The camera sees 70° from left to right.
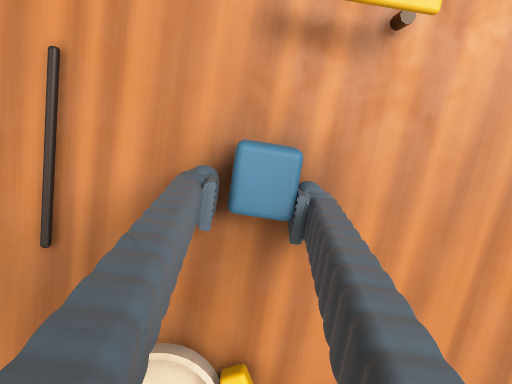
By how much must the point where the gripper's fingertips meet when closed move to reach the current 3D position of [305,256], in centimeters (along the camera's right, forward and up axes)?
(4.6, 2.8, -4.9)

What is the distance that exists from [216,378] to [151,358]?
65mm

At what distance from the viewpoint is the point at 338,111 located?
1.000 feet

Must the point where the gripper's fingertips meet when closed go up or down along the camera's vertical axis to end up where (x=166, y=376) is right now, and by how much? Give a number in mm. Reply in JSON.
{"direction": "down", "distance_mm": 168}

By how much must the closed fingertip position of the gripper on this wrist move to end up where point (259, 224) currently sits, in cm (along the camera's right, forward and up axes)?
(0.5, 2.2, -1.9)

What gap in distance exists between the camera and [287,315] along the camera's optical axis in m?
0.34

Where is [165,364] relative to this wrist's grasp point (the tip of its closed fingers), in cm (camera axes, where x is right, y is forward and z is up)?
(-8.5, 4.9, -15.6)

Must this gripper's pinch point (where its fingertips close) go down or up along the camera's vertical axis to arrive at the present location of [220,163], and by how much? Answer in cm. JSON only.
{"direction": "up", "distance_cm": 3.4}

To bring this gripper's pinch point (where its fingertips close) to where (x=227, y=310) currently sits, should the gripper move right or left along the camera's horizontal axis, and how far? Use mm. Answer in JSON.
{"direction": "left", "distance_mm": 25}

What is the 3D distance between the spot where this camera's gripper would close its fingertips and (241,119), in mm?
71

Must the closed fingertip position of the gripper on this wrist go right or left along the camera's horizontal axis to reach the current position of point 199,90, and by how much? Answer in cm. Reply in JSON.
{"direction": "left", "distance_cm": 4.5}

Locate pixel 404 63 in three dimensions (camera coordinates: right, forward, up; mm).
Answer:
(120, 297, 104)

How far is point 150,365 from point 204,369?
0.06 metres

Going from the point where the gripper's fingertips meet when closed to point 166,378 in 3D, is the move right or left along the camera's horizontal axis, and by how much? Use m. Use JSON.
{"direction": "left", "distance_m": 0.085}

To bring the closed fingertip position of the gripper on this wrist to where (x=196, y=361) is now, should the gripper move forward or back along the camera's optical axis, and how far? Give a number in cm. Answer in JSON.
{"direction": "forward", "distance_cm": 3.7}

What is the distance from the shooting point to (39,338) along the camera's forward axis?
0.08m

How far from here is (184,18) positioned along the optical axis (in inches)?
11.42

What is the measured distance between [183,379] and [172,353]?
0.04 m

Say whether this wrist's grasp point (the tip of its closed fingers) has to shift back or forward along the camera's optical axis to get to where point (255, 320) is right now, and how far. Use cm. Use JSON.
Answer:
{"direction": "forward", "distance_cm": 4.1}

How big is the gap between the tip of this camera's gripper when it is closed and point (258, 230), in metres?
0.03
